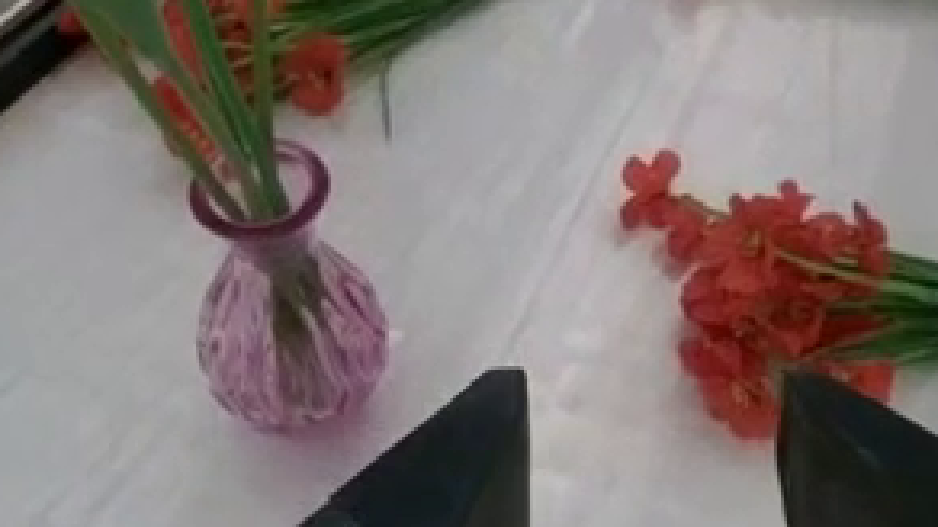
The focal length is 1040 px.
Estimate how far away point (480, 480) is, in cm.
7.9
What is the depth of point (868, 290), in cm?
37.0
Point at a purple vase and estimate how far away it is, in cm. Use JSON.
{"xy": [297, 345], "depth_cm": 31.7}
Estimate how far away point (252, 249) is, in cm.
28.4
